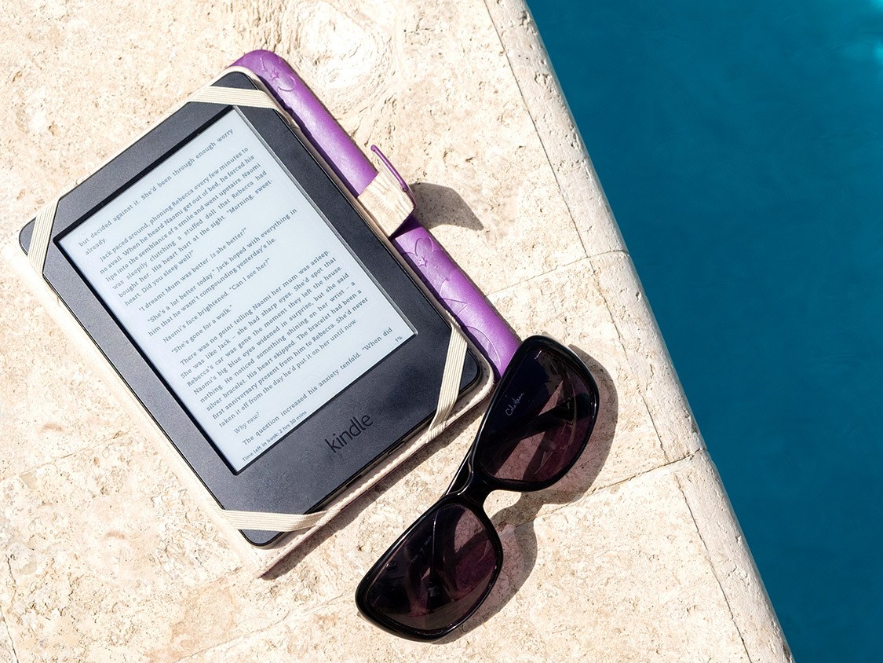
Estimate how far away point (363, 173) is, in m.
0.679
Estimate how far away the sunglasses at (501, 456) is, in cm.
67.5
